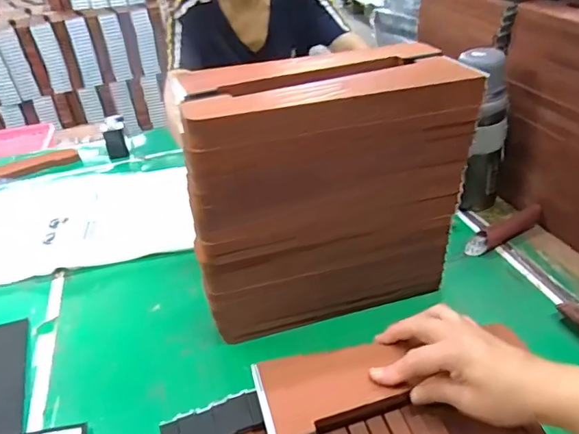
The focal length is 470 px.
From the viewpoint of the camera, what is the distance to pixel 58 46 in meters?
2.118

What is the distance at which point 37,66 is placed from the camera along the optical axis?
2097 millimetres

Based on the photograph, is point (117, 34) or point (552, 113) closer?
point (552, 113)

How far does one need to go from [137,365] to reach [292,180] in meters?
0.288

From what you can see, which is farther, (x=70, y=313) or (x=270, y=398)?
(x=70, y=313)

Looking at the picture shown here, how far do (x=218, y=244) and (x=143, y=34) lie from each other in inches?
79.91

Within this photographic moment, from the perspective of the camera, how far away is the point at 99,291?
0.679 m

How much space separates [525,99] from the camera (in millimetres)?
660

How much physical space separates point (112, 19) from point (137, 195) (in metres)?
1.667

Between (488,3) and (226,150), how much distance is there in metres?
0.517

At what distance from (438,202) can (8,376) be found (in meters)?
0.551

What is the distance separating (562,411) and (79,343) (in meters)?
0.536

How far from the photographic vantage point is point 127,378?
55.2 cm

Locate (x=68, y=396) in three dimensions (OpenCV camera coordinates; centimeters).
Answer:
(-25.1, 20.5, 54.0)

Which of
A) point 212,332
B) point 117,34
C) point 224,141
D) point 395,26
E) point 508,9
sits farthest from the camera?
point 117,34

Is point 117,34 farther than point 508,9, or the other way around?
point 117,34

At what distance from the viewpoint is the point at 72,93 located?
2.208 m

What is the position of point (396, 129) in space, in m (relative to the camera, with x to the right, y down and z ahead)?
(0.119, -0.098, 0.521)

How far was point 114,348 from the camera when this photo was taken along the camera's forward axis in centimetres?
59.0

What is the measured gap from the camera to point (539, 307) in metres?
0.596

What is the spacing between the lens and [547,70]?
63.1 centimetres

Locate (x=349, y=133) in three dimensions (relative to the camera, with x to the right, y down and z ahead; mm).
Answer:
(67, -94, 526)

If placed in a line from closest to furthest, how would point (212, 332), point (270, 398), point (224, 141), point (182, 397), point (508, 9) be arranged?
point (270, 398) < point (224, 141) < point (182, 397) < point (212, 332) < point (508, 9)
